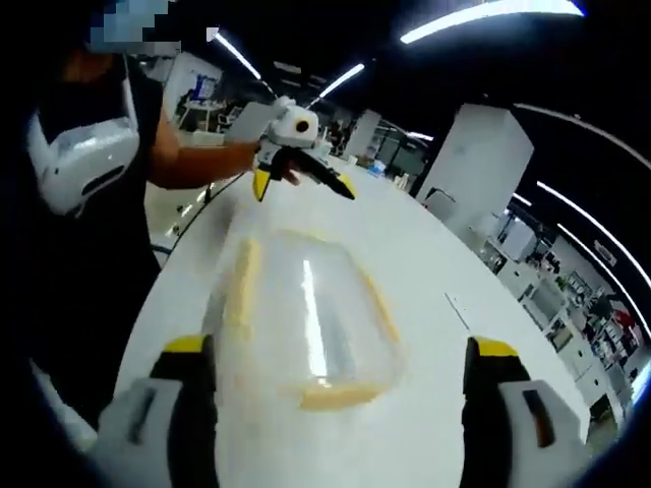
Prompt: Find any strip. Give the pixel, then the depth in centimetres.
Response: (457, 312), 42.9 centimetres

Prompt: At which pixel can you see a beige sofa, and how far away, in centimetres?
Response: not in this picture

